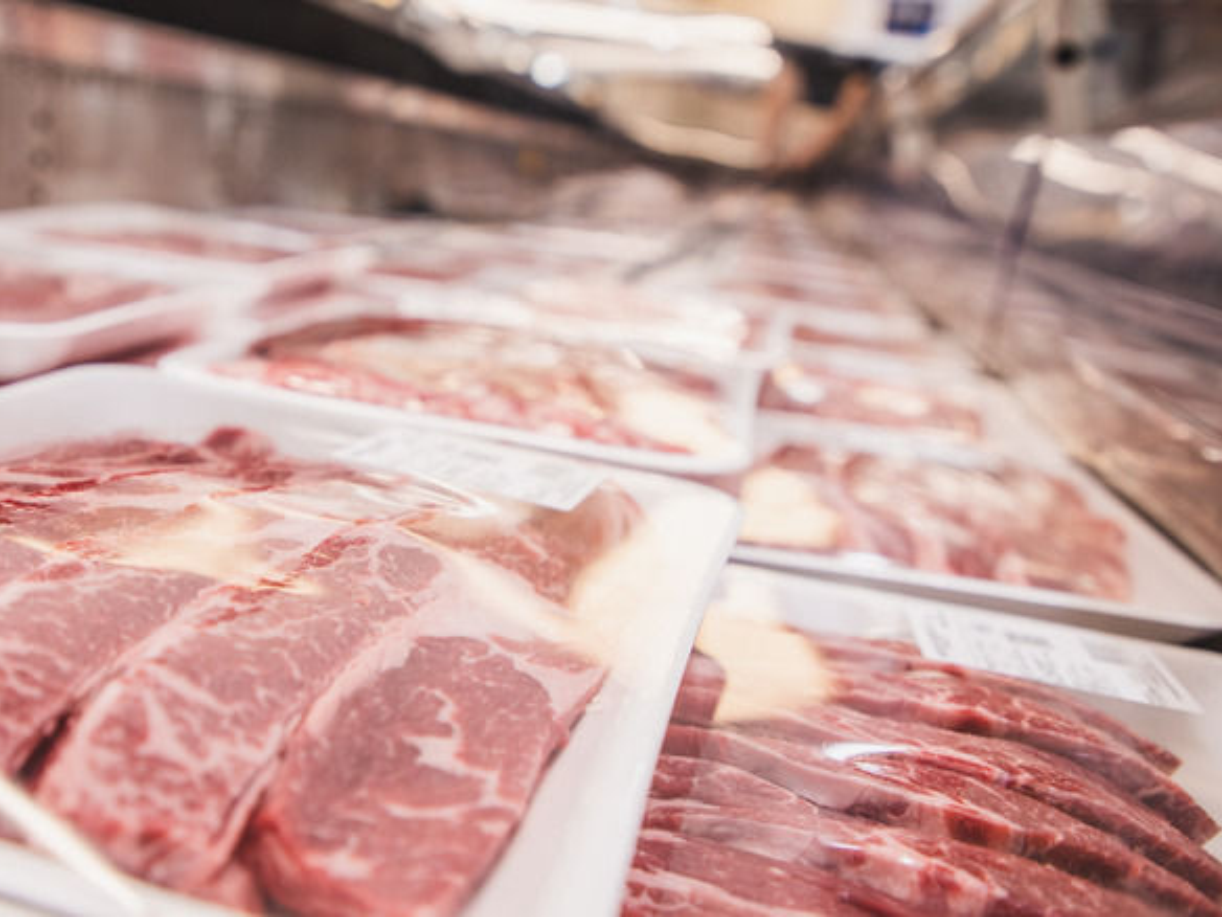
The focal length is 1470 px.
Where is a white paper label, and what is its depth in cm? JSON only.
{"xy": [1053, 656], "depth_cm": 41.4}
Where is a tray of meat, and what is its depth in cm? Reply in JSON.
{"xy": [494, 386], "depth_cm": 51.7}
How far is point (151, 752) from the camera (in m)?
0.274
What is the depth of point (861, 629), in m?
0.427
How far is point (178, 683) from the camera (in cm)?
28.6
